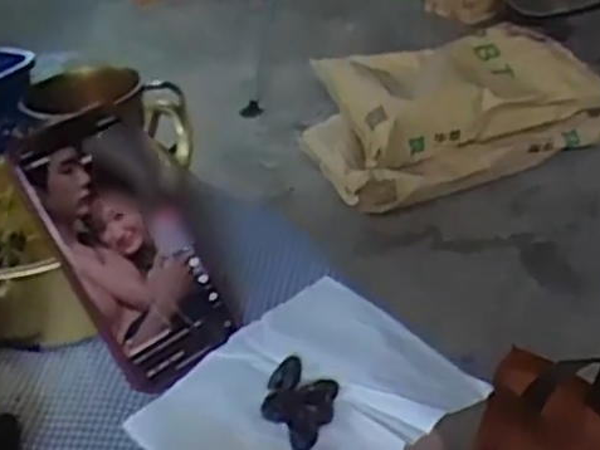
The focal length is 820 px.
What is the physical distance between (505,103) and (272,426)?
2.08 metres

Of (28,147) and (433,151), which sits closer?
(28,147)

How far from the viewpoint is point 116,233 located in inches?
18.87

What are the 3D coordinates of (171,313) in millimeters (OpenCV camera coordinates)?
(-75, 52, 486)

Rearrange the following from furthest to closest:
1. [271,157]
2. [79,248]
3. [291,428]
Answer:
[271,157], [79,248], [291,428]

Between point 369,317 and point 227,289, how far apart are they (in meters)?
0.09

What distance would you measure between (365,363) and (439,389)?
45 millimetres

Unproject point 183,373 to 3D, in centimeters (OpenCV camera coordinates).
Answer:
(-6.8, 8.7, 48.5)

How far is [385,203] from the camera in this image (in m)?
2.09

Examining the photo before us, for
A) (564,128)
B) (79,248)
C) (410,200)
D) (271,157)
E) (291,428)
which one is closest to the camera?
(291,428)

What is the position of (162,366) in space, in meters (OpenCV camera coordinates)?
(-0.079, 0.082, 0.480)

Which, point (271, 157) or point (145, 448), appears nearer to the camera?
point (145, 448)

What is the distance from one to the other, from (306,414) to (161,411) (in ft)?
0.28

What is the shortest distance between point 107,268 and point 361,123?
1885 millimetres

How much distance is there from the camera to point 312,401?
42.9 cm

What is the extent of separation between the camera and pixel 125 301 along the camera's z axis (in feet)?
1.56

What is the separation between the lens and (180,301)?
0.49m

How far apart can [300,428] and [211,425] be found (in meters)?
0.05

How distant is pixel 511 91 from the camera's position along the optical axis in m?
2.40

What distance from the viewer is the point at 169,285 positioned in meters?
0.49

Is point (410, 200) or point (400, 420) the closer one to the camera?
point (400, 420)

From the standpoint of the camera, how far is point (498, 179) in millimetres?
2178

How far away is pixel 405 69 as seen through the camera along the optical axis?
245.1cm
